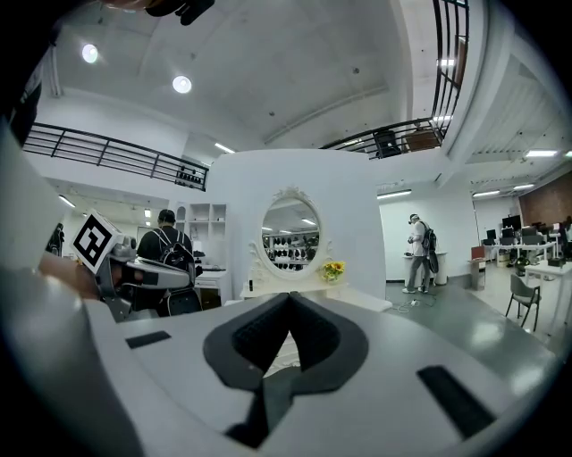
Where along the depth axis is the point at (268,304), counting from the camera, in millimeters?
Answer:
84mm
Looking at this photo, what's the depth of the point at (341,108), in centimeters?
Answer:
378.9cm
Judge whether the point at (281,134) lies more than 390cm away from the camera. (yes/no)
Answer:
Yes
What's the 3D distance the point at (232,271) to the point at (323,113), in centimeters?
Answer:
579.2cm
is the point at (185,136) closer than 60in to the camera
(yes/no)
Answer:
No
